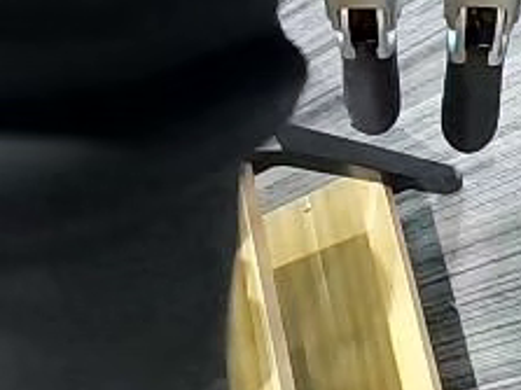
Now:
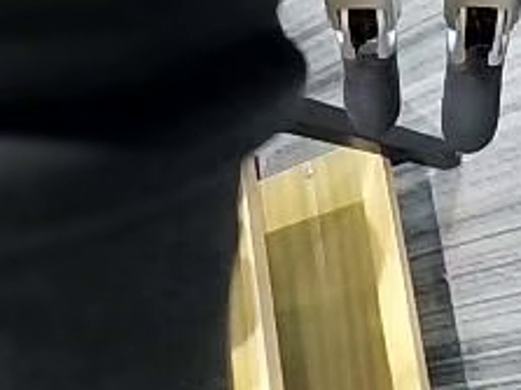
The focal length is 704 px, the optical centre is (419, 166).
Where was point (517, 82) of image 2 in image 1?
[517, 101]
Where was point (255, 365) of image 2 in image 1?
out of view
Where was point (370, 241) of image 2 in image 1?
[376, 273]
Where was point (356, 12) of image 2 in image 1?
on the gripper
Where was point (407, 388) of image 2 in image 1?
out of view
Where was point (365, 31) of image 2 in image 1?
on the gripper
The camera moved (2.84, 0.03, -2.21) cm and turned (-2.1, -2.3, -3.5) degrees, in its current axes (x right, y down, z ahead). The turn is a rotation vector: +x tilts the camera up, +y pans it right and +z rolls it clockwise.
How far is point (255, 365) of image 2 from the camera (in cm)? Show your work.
Same point in image 1: out of view, so can't triangulate
Depth ≈ 48.3 cm
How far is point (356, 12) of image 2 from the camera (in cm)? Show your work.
Same point in image 1: it moves with the camera, so can't triangulate
Depth ≈ 14.2 cm
